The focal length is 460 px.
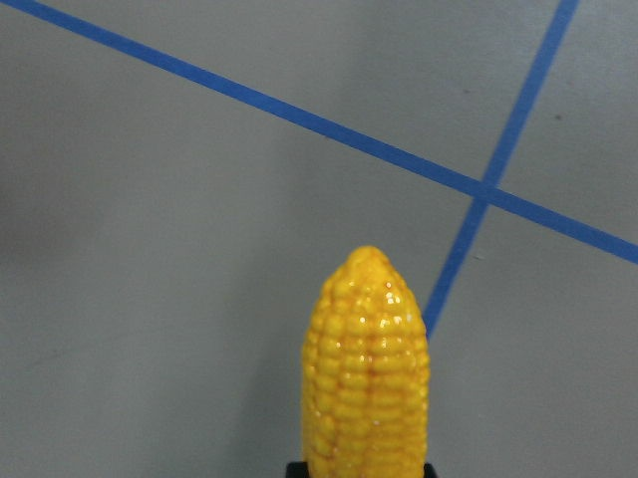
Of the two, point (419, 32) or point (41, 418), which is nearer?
point (419, 32)

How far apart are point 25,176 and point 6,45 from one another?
0.097 meters

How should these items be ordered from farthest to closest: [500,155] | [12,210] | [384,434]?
[12,210], [500,155], [384,434]

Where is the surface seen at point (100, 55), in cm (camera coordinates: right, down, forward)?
(-15.4, -12.8, 32.3)

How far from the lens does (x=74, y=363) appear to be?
0.338 meters

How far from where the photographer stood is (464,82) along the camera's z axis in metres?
0.280

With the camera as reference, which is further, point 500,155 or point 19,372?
point 19,372

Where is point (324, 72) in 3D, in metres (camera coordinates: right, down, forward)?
(0.003, -0.106, 0.295)

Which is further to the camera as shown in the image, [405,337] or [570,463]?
[570,463]

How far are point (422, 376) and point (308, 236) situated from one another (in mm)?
170

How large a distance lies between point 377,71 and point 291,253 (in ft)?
0.422

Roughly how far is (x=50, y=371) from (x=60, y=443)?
5.5 cm

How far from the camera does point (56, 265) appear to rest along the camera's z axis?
1.106ft

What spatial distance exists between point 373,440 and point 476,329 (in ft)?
0.555

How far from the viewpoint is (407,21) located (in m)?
0.284

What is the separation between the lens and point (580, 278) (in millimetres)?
273

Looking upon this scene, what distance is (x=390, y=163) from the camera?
11.42 inches

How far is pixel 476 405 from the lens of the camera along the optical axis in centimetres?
28.7

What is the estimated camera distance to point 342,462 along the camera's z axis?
139 millimetres

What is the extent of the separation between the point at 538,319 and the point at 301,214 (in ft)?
0.525

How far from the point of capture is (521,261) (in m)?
0.279

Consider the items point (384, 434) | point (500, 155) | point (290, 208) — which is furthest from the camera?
point (290, 208)

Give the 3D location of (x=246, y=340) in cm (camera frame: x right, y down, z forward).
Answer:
(-4.9, 7.0, 31.3)
